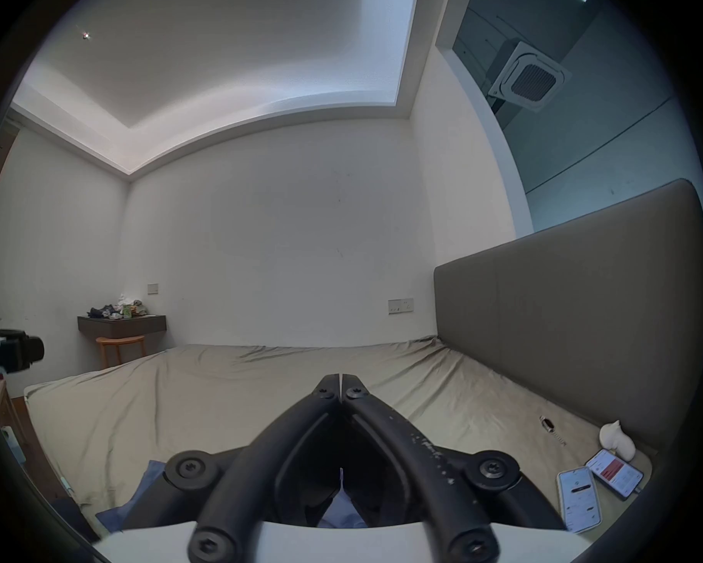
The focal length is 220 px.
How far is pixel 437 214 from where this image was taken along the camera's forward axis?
1.392m

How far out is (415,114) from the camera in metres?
1.407

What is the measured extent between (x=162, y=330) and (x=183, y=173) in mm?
1503

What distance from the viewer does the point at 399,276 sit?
4.889ft

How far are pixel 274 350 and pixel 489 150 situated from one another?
1.666 meters

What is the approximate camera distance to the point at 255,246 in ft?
4.958

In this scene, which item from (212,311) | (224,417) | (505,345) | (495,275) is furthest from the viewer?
(212,311)

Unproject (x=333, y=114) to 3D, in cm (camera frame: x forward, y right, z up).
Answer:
(151.6, -14.4, 142.6)

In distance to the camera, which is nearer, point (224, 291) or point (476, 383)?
point (476, 383)

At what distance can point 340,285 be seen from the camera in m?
1.492

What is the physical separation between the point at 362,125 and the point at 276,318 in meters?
1.723

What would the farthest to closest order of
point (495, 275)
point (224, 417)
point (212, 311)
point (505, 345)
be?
point (212, 311) → point (495, 275) → point (505, 345) → point (224, 417)

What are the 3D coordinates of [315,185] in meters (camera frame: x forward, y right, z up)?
(1.536, -0.270, 0.727)

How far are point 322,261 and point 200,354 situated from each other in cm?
107.4

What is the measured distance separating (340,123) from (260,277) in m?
1.459

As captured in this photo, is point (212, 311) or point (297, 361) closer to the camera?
point (297, 361)

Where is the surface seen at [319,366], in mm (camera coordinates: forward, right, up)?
(1057, -164, -437)

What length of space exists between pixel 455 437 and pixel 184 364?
4.352ft

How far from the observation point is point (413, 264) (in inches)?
58.76

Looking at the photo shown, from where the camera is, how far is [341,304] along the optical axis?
1486 millimetres

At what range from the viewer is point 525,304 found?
0.548 metres

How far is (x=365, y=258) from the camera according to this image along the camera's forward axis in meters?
1.501

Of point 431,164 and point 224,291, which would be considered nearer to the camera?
point 431,164
